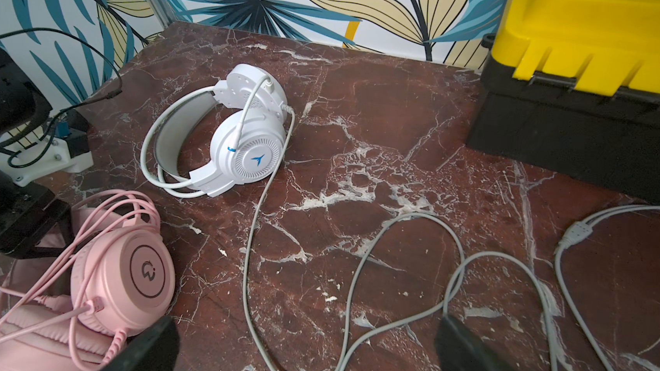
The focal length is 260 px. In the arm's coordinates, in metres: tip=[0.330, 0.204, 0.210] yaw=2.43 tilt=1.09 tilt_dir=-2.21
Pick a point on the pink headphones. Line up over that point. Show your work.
Pink headphones: at (43, 354)
Where the gripper would land: (329, 357)
Gap right in the image ≈ -0.224 m
Gap up in the image ≈ 0.001 m
Image right, in the arm's axes = (cos(yaw), sin(yaw)) = (cos(2.43), sin(2.43)) = (-0.757, 0.653)
Image up, in the arm's axes = (-sin(yaw), cos(yaw)) = (-0.653, -0.757)
Move = gap right * image right + gap up * image up = -0.224 * (-0.757, 0.653) + 0.001 * (-0.653, -0.757) = (0.169, -0.147) m
Target = tip + move = (0.330, 0.204) + (0.169, -0.147) = (0.499, 0.057) m
Distance to move = sqrt(0.169^2 + (-0.147)^2) = 0.224 m
Lined up to begin with (within 0.02 m)? 0.224 >= 0.02, so no
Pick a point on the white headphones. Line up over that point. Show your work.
White headphones: at (247, 139)
Where the gripper would land: (329, 357)
Gap right in the image ≈ -0.076 m
Gap up in the image ≈ 0.194 m
Image right, in the arm's axes = (cos(yaw), sin(yaw)) = (cos(2.43), sin(2.43)) = (-0.757, 0.653)
Image up, in the arm's axes = (-sin(yaw), cos(yaw)) = (-0.653, -0.757)
Move = gap right * image right + gap up * image up = -0.076 * (-0.757, 0.653) + 0.194 * (-0.653, -0.757) = (-0.069, -0.196) m
Target = tip + move = (0.330, 0.204) + (-0.069, -0.196) = (0.261, 0.008) m
Distance to move = sqrt((-0.069)^2 + (-0.196)^2) = 0.208 m
Lined up to begin with (within 0.02 m)? 0.208 >= 0.02, so no
